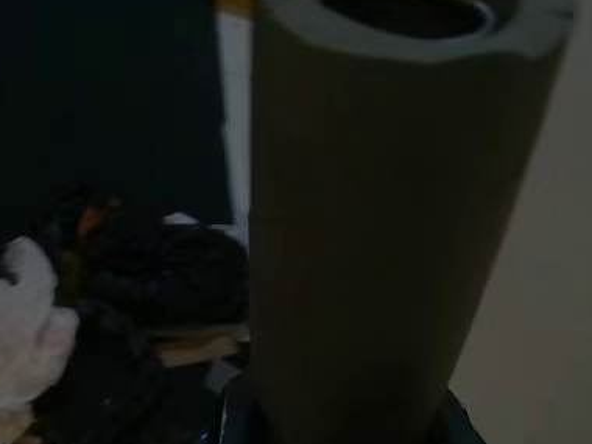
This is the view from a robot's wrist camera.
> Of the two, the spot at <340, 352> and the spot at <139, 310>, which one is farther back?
The spot at <139, 310>.
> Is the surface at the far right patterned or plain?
Plain
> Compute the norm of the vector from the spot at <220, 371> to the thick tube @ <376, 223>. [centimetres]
75.7 centimetres.
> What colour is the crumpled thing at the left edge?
Whitish, slightly pink
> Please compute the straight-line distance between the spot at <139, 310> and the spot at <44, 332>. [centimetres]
14.0 centimetres.
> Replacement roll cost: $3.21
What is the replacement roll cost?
$3.21
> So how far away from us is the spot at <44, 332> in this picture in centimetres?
67.0 centimetres.
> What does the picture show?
A dim, blurry close-up of a large upright cylinder with an opening at its top, with a dark jumble of items to the left and a plain pale surface to the right.
